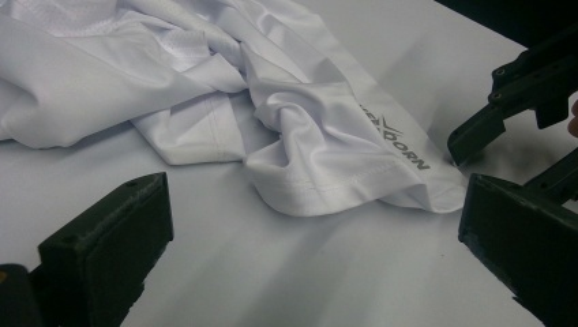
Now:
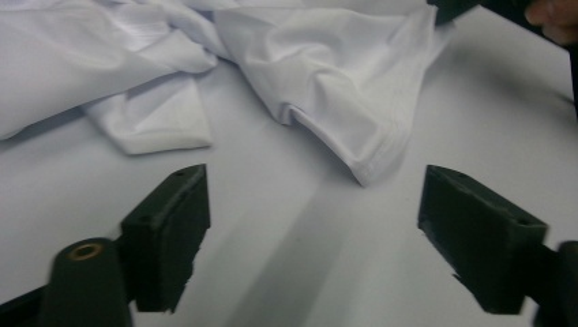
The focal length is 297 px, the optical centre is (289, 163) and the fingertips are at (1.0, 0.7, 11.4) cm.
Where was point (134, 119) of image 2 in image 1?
[176, 132]
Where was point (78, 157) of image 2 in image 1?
[126, 165]
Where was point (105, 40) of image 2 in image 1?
[158, 62]
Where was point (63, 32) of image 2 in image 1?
[123, 54]
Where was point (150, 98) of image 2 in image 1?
[190, 114]
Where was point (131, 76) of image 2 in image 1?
[177, 95]
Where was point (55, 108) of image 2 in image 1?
[112, 120]
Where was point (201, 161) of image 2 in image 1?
[233, 174]
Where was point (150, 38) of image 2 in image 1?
[193, 61]
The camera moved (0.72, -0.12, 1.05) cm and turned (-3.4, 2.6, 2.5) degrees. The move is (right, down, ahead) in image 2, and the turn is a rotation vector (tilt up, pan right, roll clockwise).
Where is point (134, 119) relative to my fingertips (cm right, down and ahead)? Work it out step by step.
Same point in image 1: (176, 132)
Lens distortion: small
Without the rotation = (176, 132) rotated by (3.4, -2.6, -2.5) degrees = (158, 119)
Parallax in x = 158 − 134 = 24 px
Pixels from centre = 158 − 289 = -131 px
Depth = (focal length × move right − pixels from centre × move ahead) ÷ parallax = (297 × 0.72 − (-131) × 1.05) ÷ 24 = (213.84 − (-137.55)) ÷ 24 = 351.39 ÷ 24 = 14.6 cm
Right of the camera = (x − centre x) × depth ÷ focal length = (134 − 289) × 14.6 ÷ 297 = -7.6 cm
Down from the camera = (y − centre y) × depth ÷ focal length = (119 − 163) × 14.6 ÷ 297 = -2.2 cm
Offset = (right, down, depth) − fingertips = (-7.6, -2.2, 14.6) − (1.0, 0.7, 11.4) = (-8.6, -2.9, 3.2) cm
If I closed now, would that point be between the fingertips? no
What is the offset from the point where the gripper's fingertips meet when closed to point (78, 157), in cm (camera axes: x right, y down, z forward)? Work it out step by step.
Same point in image 1: (126, 165)
Lens distortion: small
Without the rotation = (126, 165) rotated by (3.4, -2.6, -2.5) degrees = (108, 155)
Parallax in x = 108 − 78 = 30 px
Pixels from centre = 108 − 289 = -181 px
Depth = (focal length × move right − pixels from centre × move ahead) ÷ parallax = (297 × 0.72 − (-181) × 1.05) ÷ 30 = (213.84 − (-190.05)) ÷ 30 = 403.89 ÷ 30 = 13.5 cm
Right of the camera = (x − centre x) × depth ÷ focal length = (78 − 289) × 13.5 ÷ 297 = -9.6 cm
Down from the camera = (y − centre y) × depth ÷ focal length = (157 − 163) × 13.5 ÷ 297 = -0.3 cm
Offset = (right, down, depth) − fingertips = (-9.6, -0.3, 13.5) − (1.0, 0.7, 11.4) = (-10.6, -1.0, 2.1) cm
If I closed now, would that point be between the fingertips? no
